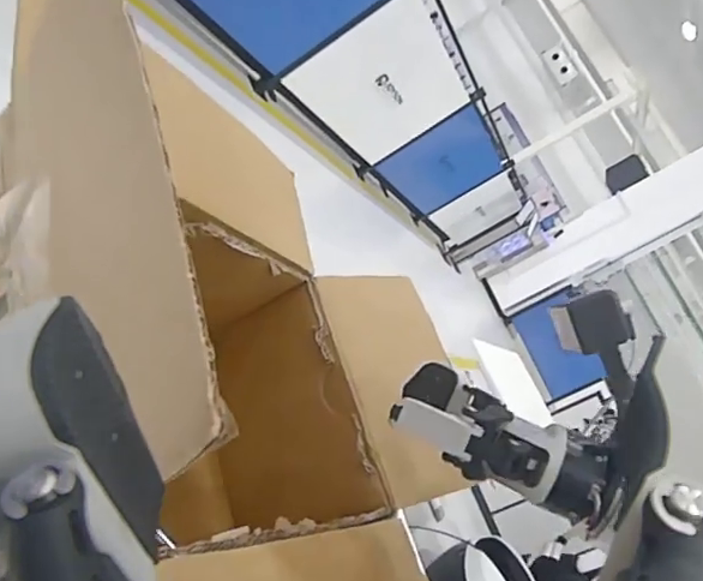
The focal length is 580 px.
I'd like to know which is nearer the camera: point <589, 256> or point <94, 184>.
point <94, 184>
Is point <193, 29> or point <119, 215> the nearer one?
point <119, 215>
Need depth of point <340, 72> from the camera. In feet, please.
approx. 11.8 feet
